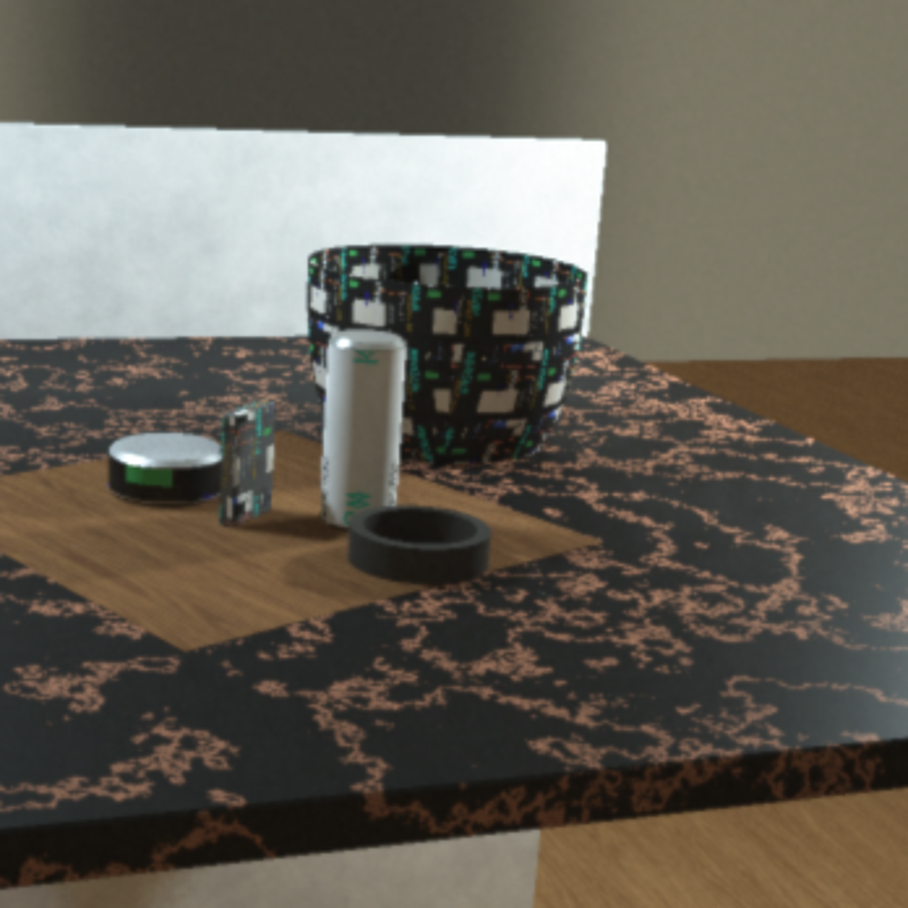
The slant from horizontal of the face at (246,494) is 90 degrees.
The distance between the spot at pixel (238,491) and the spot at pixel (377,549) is 13.3 centimetres.
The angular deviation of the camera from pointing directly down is 75 degrees.
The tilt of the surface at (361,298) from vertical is 1 degree.
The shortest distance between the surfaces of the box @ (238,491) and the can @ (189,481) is 3.2 centimetres.
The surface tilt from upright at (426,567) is 0 degrees.
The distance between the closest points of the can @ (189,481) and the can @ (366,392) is 8.1 centimetres.
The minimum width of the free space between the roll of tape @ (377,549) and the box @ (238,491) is 8.9 centimetres.
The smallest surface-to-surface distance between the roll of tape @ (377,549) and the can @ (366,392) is 1.2 centimetres.
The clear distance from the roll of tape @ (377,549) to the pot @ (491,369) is 18.6 centimetres.
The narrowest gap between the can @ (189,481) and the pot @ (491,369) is 14.6 centimetres.
